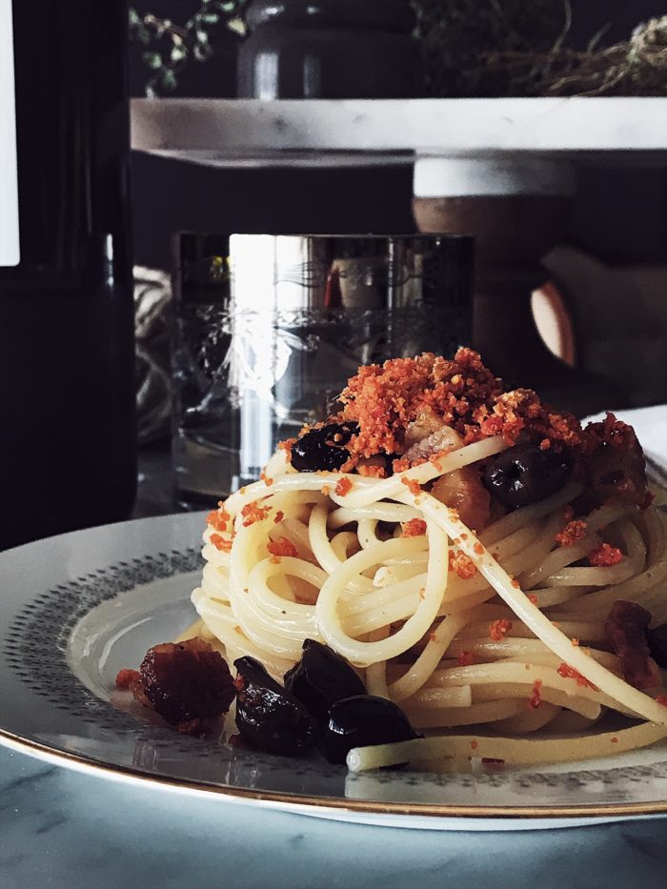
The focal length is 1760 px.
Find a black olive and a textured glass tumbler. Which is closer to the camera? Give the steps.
Black olive: at (270, 712), depth ≈ 32.8 cm
Textured glass tumbler: at (296, 334), depth ≈ 49.1 cm
Depths: 32.8 < 49.1
Closer to the camera: black olive
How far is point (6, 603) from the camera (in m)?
0.382
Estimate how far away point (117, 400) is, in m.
0.496
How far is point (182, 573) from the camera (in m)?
0.431
